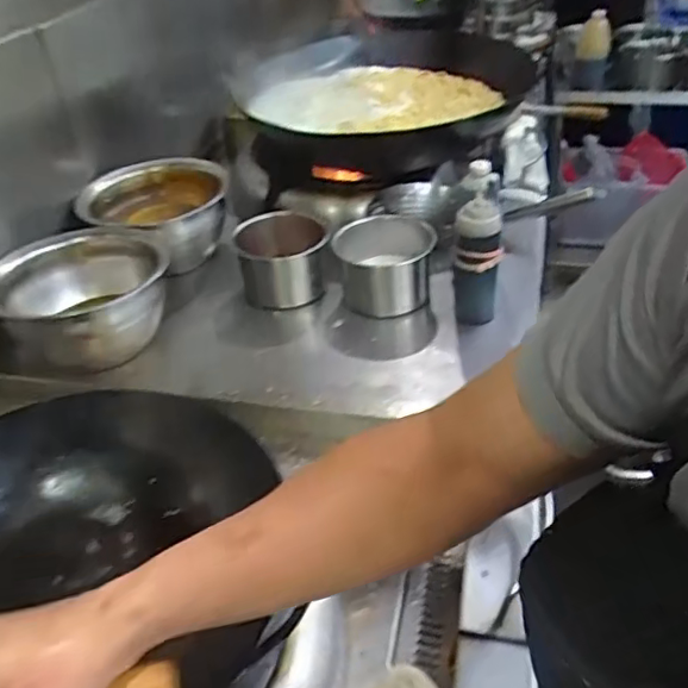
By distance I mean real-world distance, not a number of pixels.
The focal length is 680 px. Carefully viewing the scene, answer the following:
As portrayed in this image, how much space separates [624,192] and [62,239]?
1874 millimetres

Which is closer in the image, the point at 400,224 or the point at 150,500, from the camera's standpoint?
the point at 150,500

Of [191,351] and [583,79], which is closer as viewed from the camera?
[191,351]

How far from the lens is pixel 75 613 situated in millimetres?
370

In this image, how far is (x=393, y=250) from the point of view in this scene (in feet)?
4.047

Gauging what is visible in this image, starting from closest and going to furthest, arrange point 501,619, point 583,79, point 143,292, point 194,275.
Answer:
1. point 501,619
2. point 143,292
3. point 194,275
4. point 583,79

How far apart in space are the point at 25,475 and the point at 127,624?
18.57 inches

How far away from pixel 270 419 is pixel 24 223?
695 millimetres

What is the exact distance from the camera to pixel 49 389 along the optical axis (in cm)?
110.5

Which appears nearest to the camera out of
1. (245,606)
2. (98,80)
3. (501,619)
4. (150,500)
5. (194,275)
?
(245,606)

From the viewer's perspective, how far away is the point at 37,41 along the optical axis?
1.317 meters

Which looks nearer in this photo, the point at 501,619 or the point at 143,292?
the point at 501,619

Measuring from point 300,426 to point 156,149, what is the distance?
128.5 cm

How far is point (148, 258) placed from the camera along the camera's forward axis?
1278 mm

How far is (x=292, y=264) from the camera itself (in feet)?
3.902

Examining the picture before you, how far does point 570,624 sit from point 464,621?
43.2 centimetres

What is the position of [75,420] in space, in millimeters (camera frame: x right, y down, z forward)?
(-318, 91, 800)

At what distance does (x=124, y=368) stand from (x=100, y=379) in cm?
4.2

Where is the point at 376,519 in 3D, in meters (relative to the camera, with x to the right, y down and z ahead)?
(0.020, 0.106, 0.408)

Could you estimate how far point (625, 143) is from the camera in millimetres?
2349

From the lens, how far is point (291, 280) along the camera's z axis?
1.218 m

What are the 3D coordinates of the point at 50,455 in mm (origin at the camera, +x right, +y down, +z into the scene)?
(-339, 129, 781)

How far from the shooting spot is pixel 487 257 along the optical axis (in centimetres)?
106.0
